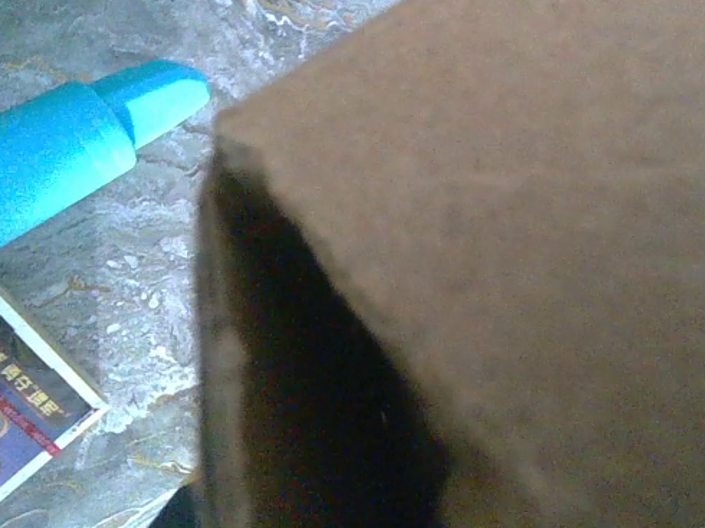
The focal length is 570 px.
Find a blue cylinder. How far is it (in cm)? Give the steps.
Location: (36, 157)
Edges: (32, 99), (89, 193)
Span in pixels = √((89 − 32)² + (193 − 99)²) = 110 px
Real span ≈ 3.1 cm
Depth = focal length × real span / span in pixels = 570 × 3.1 / 110 = 16.1 cm
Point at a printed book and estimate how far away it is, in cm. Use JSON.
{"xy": [25, 402], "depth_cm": 16.6}
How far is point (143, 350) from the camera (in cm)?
20.4
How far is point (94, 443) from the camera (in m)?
0.19
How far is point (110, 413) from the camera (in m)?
0.20
